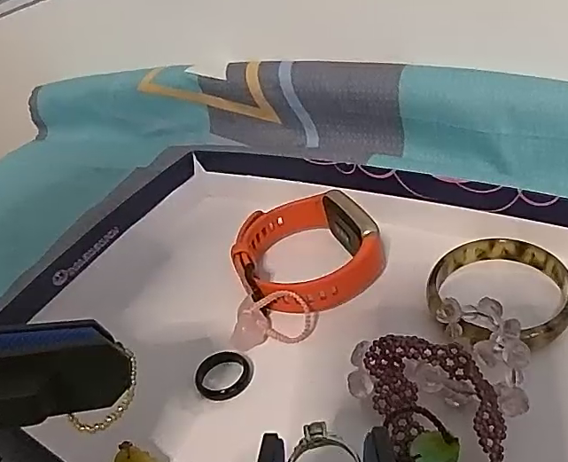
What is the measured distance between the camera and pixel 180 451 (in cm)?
18.1

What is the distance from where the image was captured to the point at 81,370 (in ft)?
0.412

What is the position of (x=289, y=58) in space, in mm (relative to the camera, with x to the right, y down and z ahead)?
(3, -127, 383)

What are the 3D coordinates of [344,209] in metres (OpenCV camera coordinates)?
(0.027, -0.010, 0.240)

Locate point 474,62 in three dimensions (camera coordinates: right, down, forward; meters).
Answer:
(0.114, -0.106, 0.308)

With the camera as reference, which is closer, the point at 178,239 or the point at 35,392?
the point at 35,392

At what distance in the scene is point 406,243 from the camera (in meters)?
0.247

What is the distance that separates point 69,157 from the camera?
1.524 feet

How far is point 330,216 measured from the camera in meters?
0.257

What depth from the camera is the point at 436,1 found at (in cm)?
30.0

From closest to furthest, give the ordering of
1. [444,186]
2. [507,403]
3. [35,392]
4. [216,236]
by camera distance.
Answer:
[35,392] < [507,403] < [444,186] < [216,236]

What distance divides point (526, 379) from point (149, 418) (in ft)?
0.467

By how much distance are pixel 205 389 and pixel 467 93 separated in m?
0.225

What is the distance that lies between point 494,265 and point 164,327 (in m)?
0.149

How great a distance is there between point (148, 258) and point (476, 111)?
8.03 inches

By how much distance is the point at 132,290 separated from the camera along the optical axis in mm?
264

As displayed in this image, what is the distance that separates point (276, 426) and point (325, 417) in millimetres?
18

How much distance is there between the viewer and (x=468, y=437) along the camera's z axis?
0.153 m

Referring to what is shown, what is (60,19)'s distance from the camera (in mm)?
502

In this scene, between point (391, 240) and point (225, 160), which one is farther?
point (225, 160)

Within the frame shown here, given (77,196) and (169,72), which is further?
(169,72)

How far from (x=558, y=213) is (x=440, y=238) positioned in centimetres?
5.7

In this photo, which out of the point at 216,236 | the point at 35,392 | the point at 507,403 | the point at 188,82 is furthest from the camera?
the point at 188,82
